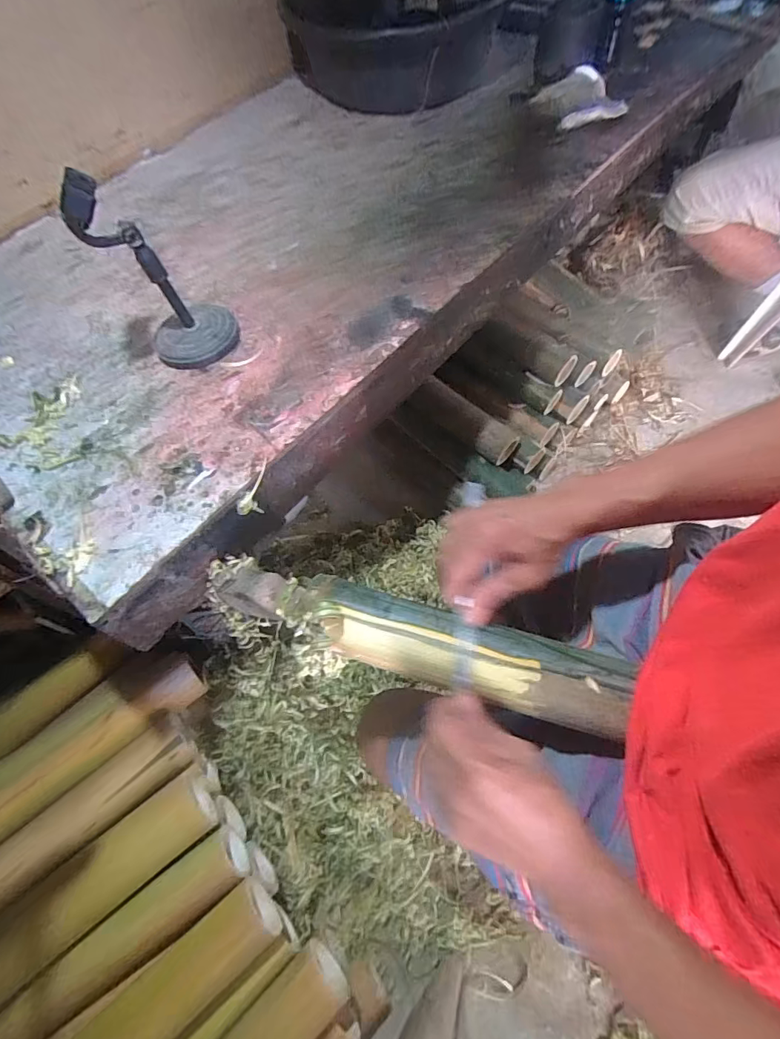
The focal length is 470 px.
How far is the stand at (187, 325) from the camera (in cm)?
54.0
